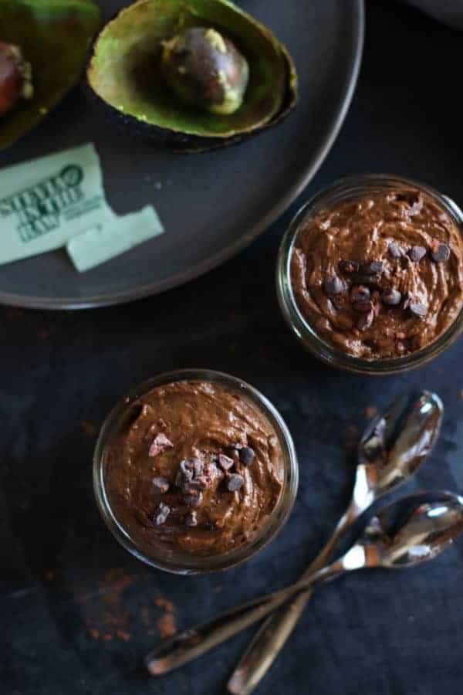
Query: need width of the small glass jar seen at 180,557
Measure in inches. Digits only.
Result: 3.0
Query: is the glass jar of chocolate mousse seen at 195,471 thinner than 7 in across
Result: Yes
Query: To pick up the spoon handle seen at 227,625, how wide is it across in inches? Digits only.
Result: 0.4
